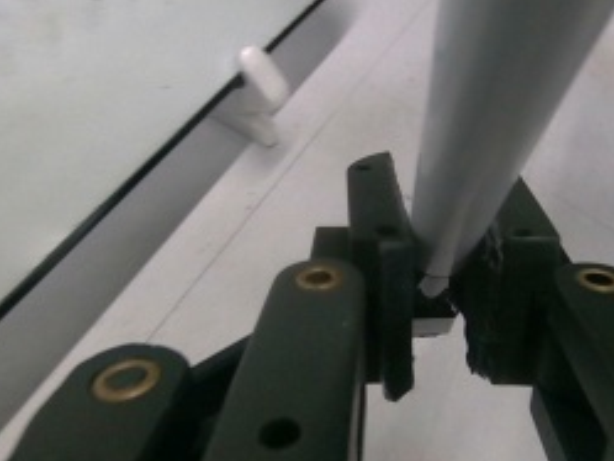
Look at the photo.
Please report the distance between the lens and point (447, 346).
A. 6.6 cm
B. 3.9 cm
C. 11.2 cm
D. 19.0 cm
D. 19.0 cm

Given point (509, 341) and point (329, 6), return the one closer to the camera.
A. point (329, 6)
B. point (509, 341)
B. point (509, 341)

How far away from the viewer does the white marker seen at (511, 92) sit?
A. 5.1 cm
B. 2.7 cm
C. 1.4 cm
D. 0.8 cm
A. 5.1 cm

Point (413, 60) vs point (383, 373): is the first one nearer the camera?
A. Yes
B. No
B. No

